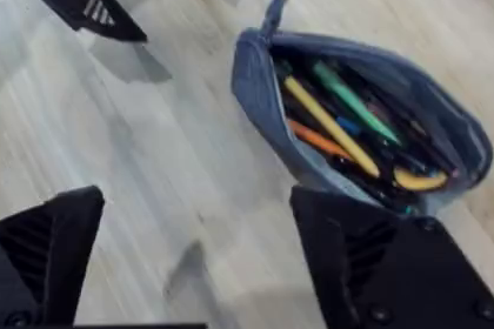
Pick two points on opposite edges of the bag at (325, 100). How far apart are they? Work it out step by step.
Physical size ≈ 22.8 cm
Edges: (239, 40), (458, 194)
Size in the image = √((458 - 239)² + (194 - 40)²) = 268 px
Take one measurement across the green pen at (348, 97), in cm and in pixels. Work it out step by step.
Physical size ≈ 9.3 cm
Edges: (315, 64), (390, 140)
Size in the image = √((390 - 315)² + (140 - 64)²) = 107 px
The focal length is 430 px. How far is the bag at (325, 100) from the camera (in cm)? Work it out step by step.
Distance = focal length · physical size / size in the image = 430 · 22.8 / 268 = 36.6 cm
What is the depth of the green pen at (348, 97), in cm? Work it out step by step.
Distance = focal length · physical size / size in the image = 430 · 9.3 / 107 = 37.4 cm
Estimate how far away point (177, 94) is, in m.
0.447
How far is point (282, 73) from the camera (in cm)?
38.1
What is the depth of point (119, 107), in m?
0.455
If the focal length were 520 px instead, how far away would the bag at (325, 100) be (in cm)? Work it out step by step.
Distance = focal length · physical size / size in the image = 520 · 22.8 / 268 = 44.2 cm
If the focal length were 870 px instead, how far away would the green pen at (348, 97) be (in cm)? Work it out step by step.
Distance = focal length · physical size / size in the image = 870 · 9.3 / 107 = 75.6 cm
